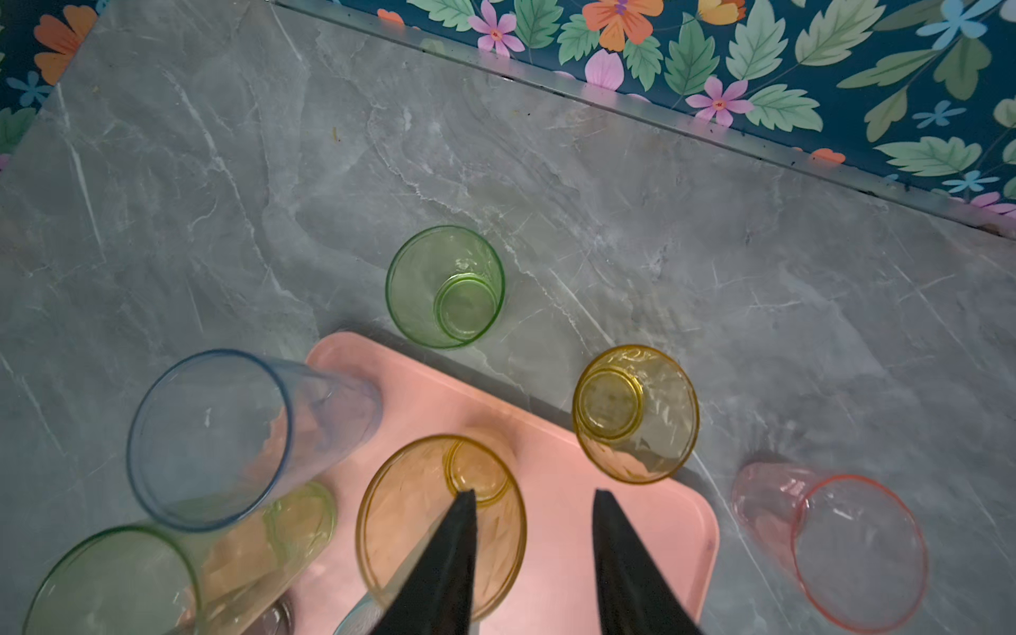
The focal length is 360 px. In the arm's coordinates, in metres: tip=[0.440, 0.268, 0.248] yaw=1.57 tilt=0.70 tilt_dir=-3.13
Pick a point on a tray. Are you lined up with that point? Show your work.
Tray: pixel (432, 404)
Going straight down, the gripper lands at: (530, 429)
Gap right in the image ~ -0.088 m
Gap up in the image ~ 0.021 m
Image right, in the arm's axes = (cos(yaw), sin(yaw)) = (cos(1.57), sin(1.57)) = (0.001, 1.000)
Image up, in the arm's axes = (-sin(yaw), cos(yaw)) = (-1.000, 0.001)
Move = gap right * image right + gap up * image up = -0.088 * (0.001, 1.000) + 0.021 * (-1.000, 0.001) = (-0.021, -0.088) m
Goal = tip + move = (0.440, 0.268) + (-0.021, -0.088) = (0.419, 0.180) m
Length of the move = sqrt((-0.021)**2 + (-0.088)**2) = 0.090 m
Lined up (within 0.02 m)? 0.090 >= 0.02, so no
